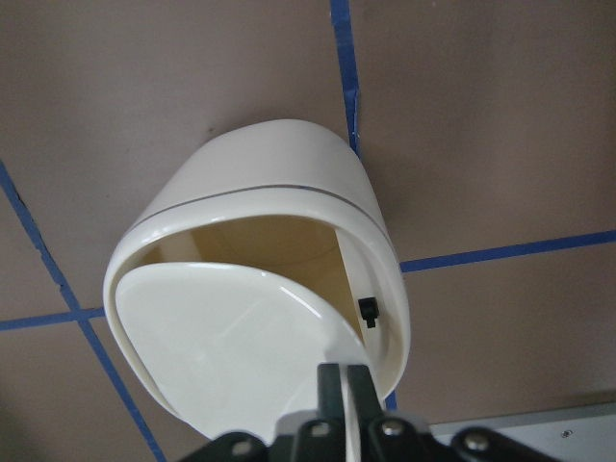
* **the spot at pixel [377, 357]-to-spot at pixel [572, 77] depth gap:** 6.4 centimetres.
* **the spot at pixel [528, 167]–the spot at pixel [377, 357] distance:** 17.9 centimetres.
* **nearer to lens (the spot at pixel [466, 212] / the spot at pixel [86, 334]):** The spot at pixel [466, 212].
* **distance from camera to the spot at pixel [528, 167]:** 29.9 centimetres.
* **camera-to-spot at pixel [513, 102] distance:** 27.7 centimetres.
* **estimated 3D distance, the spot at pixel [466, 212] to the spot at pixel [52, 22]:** 28.7 centimetres.
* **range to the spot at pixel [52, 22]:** 25.5 centimetres.
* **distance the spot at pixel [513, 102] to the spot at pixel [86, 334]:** 37.2 centimetres.
